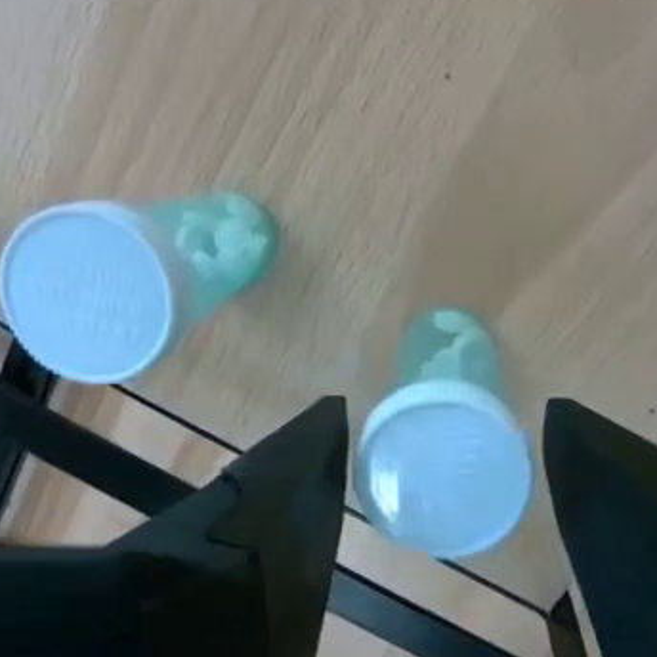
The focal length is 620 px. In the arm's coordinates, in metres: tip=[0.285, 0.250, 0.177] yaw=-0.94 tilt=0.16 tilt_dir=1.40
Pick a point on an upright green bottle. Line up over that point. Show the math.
Upright green bottle: at (445, 457)
Spot straight below the gripper: (458, 427)
Offset right in the picture ≈ -0.001 m
Offset up in the picture ≈ 0.003 m
Picture right, in the arm's axes = (cos(yaw), sin(yaw)) = (cos(-0.94), sin(-0.94)) = (0.590, -0.808)
Picture up, in the arm's axes = (-sin(yaw), cos(yaw)) = (0.808, 0.590)
Move = offset right × picture right + offset up × picture up = -0.001 × (0.590, -0.808) + 0.003 × (0.808, 0.590) = (0.002, 0.003) m
Target = tip + move = (0.285, 0.250) + (0.002, 0.003) = (0.287, 0.253) m
Length of the move = √(0.002² + 0.003²) = 0.004 m
Lined up to begin with (within 0.02 m)? 0.004 < 0.02, so yes
